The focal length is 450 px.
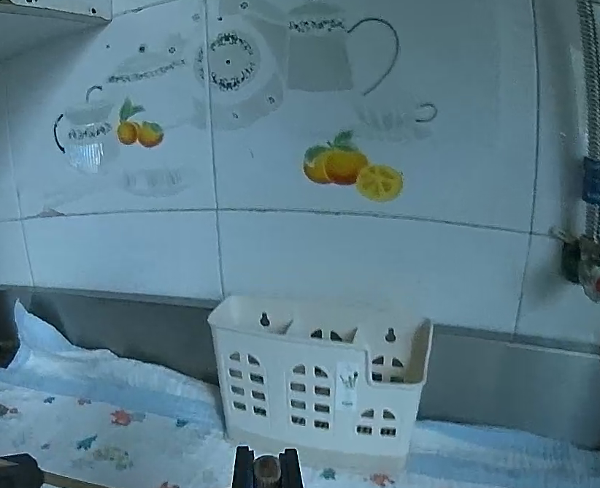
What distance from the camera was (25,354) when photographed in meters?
0.58

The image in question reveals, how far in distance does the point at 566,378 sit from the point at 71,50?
69.1 cm

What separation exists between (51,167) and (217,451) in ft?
1.41

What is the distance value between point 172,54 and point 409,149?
10.70 inches

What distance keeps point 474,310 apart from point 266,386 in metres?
0.23

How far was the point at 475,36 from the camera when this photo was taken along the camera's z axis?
0.38 metres

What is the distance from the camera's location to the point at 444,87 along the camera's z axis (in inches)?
15.76

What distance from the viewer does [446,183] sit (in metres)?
0.42

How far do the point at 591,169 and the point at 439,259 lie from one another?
0.18m

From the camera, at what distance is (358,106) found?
42.7 centimetres

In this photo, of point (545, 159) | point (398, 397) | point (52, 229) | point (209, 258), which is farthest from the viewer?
point (52, 229)

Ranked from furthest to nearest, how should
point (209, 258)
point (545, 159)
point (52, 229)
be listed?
point (52, 229), point (209, 258), point (545, 159)

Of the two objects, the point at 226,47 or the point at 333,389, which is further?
the point at 226,47

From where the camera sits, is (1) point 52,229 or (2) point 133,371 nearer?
(2) point 133,371

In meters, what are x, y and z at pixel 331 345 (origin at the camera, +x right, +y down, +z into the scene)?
(0.025, 0.081, 0.352)

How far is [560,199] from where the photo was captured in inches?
15.40

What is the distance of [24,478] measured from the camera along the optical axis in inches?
7.44

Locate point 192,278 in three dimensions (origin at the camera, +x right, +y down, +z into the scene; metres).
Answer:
(-0.128, 0.040, 0.526)

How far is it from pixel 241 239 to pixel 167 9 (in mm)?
283

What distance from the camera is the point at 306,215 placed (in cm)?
46.9

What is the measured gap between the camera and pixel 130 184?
0.52 metres

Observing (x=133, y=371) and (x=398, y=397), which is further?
(x=133, y=371)

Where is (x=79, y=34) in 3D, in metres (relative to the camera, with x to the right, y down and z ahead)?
(-0.264, -0.283, 0.480)
